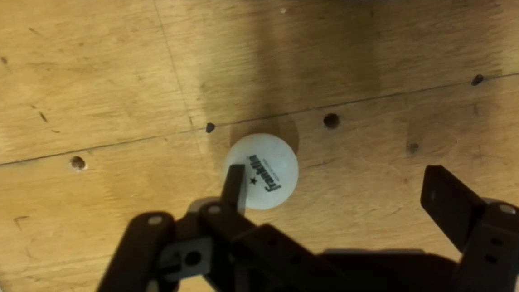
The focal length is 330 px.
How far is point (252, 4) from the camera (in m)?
0.170
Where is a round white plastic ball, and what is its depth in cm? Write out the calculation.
Location: (271, 170)
Opposite edges: (240, 139), (285, 200)
Size in the image = √((285 − 240)² + (200 − 139)²) = 76 px
Actual size ≈ 3.9 cm
Depth = focal length × actual size / size in the image = 330 × 3.9 / 76 = 16.9 cm
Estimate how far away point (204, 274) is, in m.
0.115
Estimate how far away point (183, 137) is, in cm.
19.8
